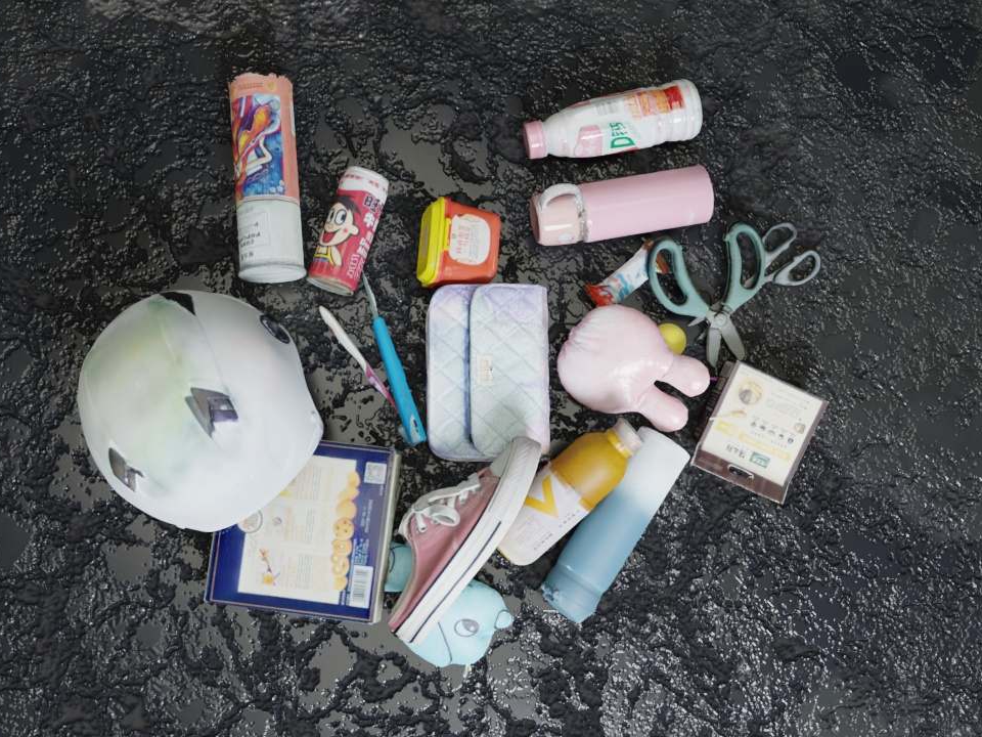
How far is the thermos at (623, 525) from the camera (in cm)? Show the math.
Opposite edges: (667, 436), (557, 610)
True size across the view ≈ 22.3 cm
Apparent size = √((667 − 557)² + (610 − 436)²) = 206 px
Focal length ≈ 940 px
Depth = focal length × true size ÷ apparent size = 940 × 22.3 ÷ 206 = 101.8 cm
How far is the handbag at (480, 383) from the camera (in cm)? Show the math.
Opposite edges: (487, 283), (487, 461)
True size across the view ≈ 19.2 cm
Apparent size = 461 − 283 = 178 px
Depth = focal length × true size ÷ apparent size = 940 × 19.2 ÷ 178 = 101.4 cm
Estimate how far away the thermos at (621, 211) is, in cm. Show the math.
Opposite edges: (530, 219), (713, 194)
True size across the view ≈ 20.5 cm
Apparent size = √((713 − 530)² + (219 − 194)²) = 185 px
Depth = focal length × true size ÷ apparent size = 940 × 20.5 ÷ 185 = 104.2 cm
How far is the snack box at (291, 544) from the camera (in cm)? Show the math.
Opposite edges: (213, 535), (387, 558)
True size across the view ≈ 18.4 cm
Apparent size = √((387 − 213)² + (558 − 535)²) = 176 px
Depth = focal length × true size ÷ apparent size = 940 × 18.4 ÷ 176 = 98.3 cm
